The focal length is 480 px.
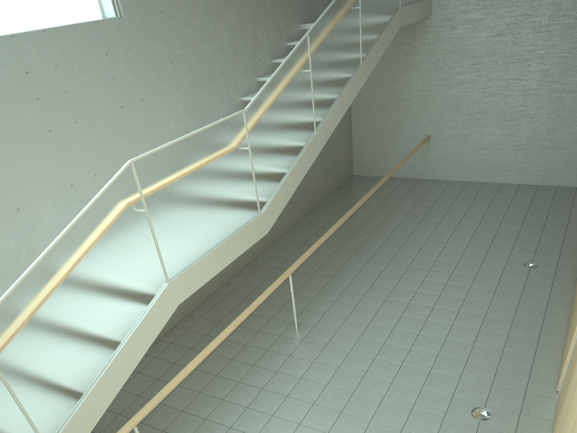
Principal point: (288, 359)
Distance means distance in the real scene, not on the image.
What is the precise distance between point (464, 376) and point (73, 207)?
446 centimetres

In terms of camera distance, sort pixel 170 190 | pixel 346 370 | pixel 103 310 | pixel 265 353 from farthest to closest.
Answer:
pixel 265 353 > pixel 346 370 > pixel 170 190 > pixel 103 310

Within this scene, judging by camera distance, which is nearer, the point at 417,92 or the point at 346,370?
the point at 346,370

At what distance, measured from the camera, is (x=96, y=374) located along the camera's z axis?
366 centimetres

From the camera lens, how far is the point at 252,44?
6768 mm

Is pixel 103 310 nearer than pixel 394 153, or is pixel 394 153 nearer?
pixel 103 310

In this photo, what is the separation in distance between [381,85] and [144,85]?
5.81 meters

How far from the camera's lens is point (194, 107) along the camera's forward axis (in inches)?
238

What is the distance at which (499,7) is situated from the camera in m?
7.84

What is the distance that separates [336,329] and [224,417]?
1.94 metres

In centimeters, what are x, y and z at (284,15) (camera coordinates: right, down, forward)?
(-6, -522, 726)

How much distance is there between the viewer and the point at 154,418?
522cm

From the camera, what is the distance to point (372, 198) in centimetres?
952

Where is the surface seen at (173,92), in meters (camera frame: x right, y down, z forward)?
(-1.37, -3.19, 5.71)

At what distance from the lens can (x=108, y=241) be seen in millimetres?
3485

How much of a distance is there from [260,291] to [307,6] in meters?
4.78

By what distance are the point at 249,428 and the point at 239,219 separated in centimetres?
212

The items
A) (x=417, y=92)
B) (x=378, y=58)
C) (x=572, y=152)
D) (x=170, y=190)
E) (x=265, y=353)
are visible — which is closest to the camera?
(x=170, y=190)

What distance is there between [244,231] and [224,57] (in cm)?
306

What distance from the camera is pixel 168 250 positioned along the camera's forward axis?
13.3ft

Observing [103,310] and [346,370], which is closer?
[103,310]

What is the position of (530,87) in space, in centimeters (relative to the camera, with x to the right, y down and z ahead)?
(418, -471, 827)

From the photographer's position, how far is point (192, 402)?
17.6ft
